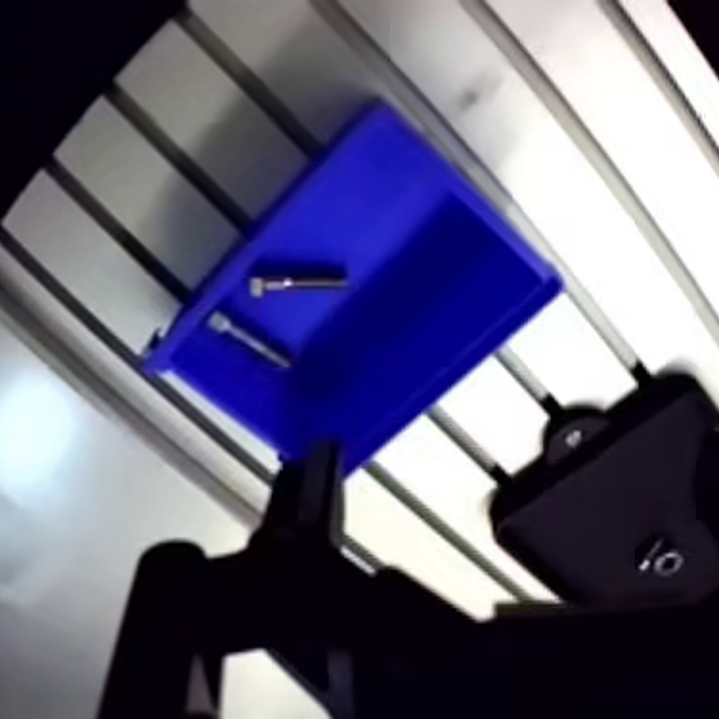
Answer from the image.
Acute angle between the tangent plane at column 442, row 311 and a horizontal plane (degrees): 80
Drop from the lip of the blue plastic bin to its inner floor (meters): 0.07
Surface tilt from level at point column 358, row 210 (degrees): 3
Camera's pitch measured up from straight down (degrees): 26
